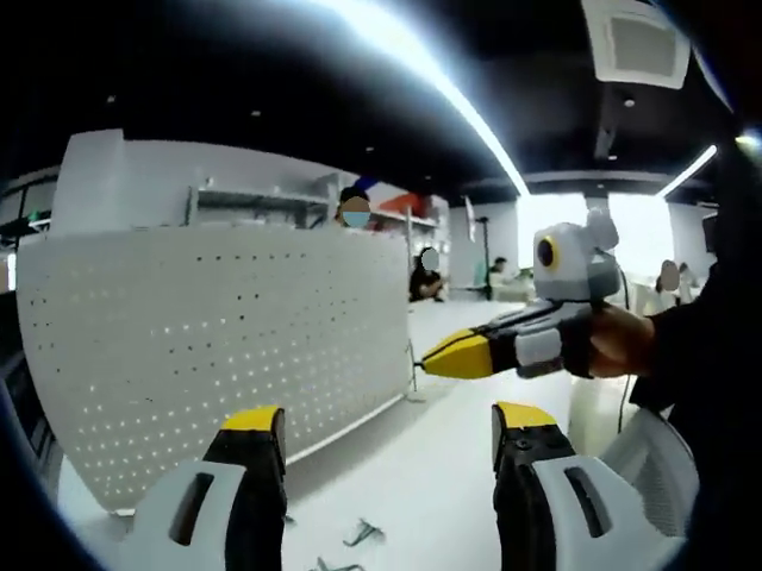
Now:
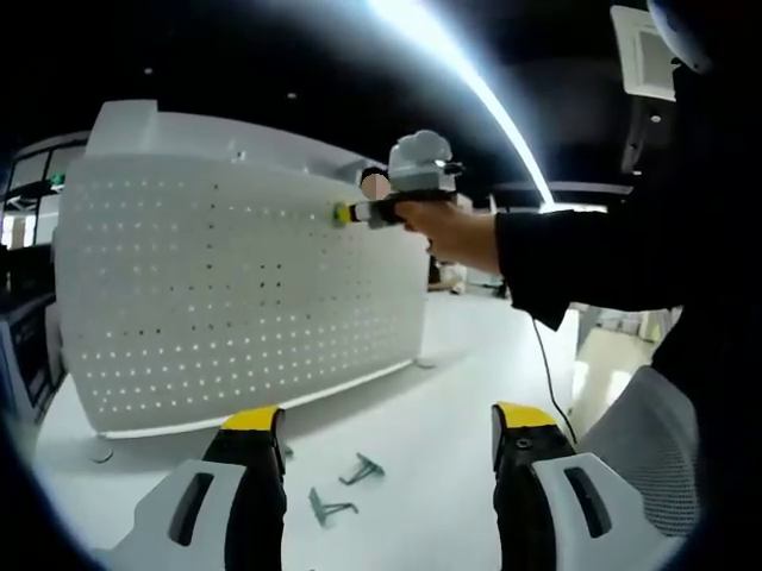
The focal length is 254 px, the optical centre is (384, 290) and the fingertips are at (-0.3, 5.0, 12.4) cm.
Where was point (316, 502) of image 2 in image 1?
[323, 568]
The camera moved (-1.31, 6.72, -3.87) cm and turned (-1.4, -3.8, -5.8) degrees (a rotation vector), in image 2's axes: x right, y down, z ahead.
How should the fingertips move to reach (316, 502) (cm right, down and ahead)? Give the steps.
Match in image 1: (323, 568)
Lens distortion: too large to triangulate
Depth by eye ≈ 17.7 cm
Right of the camera ≈ -6.7 cm
Down from the camera ≈ 20.8 cm
Offset = (right, down, depth) - fingertips = (-6.7, 20.8, 17.7) - (-0.3, 5.0, 12.4) = (-6.4, 15.8, 5.3) cm
Between the fingers? no
